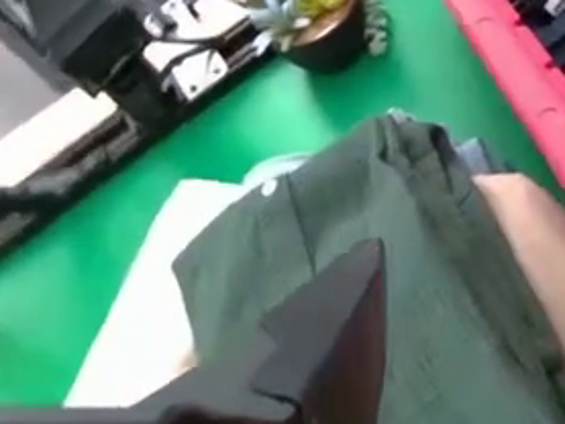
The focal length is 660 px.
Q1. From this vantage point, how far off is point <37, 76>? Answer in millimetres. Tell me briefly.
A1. The estimated depth of point <37, 76> from the camera is 2720 mm.

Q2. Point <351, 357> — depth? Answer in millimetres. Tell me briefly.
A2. Point <351, 357> sits 75 mm from the camera.

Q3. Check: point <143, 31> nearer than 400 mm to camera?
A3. No

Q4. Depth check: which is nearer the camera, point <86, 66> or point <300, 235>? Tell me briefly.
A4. Between point <300, 235> and point <86, 66>, the nearer to the camera turns out to be point <300, 235>.

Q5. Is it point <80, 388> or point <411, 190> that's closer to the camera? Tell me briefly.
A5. In the depth comparison of point <80, 388> and point <411, 190>, the closer one is point <411, 190>.

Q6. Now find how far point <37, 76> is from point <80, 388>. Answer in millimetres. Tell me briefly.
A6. The real-world distance between point <80, 388> and point <37, 76> is approximately 2366 mm.

